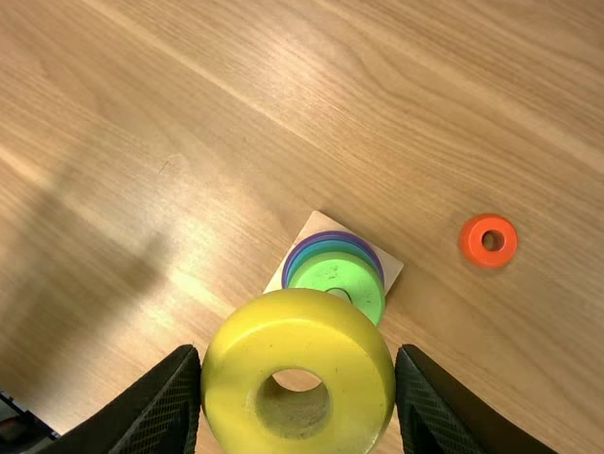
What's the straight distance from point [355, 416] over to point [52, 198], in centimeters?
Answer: That's roughly 35.5 centimeters.
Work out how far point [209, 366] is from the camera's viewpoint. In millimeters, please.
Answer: Maybe 89 millimeters.
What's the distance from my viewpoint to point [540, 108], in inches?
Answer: Roughly 12.2 inches from the viewpoint.
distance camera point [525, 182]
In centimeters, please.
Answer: Roughly 30.9 centimeters.
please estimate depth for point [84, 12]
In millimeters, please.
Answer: The depth is 340 millimeters.
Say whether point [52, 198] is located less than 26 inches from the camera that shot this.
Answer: yes
